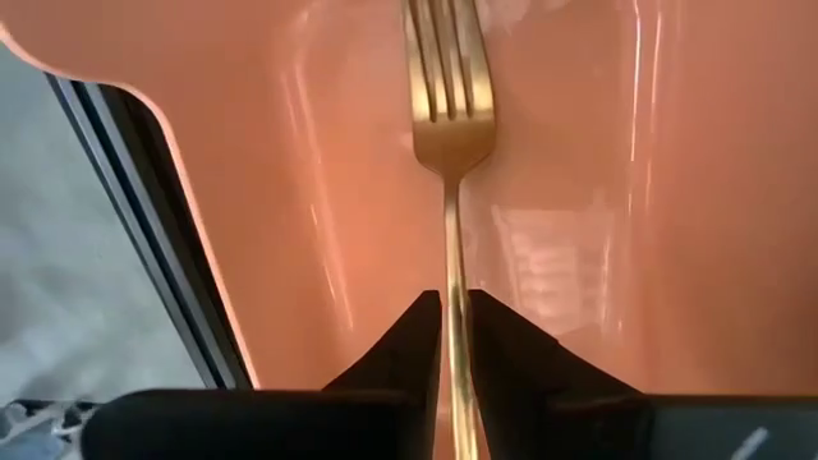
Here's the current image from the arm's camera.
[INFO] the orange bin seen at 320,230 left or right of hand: Left
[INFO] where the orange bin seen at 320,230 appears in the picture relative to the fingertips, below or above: Above
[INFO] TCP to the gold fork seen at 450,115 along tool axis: 0.041 metres
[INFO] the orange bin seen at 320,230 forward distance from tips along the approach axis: 0.065 metres
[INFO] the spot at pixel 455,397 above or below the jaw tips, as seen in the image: Below
